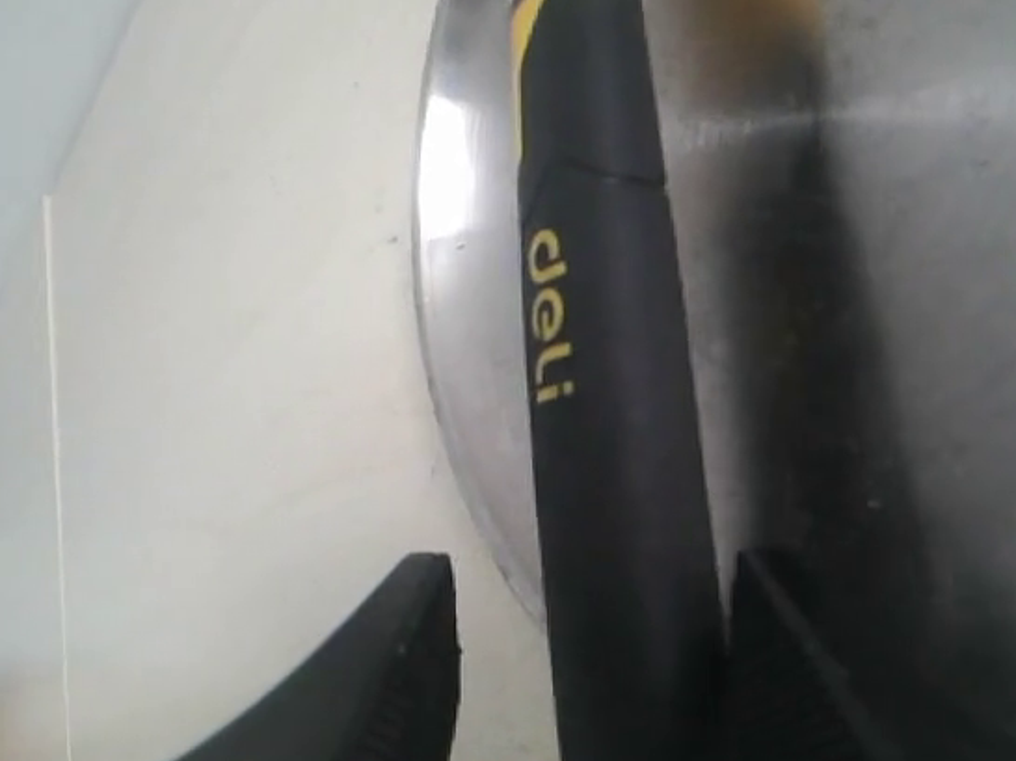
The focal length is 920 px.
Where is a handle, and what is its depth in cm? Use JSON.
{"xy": [609, 417], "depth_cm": 11.8}
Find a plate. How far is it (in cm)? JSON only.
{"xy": [922, 324], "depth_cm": 12.9}
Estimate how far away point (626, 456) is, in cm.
11.7
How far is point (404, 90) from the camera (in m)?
0.255
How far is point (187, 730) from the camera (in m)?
0.376
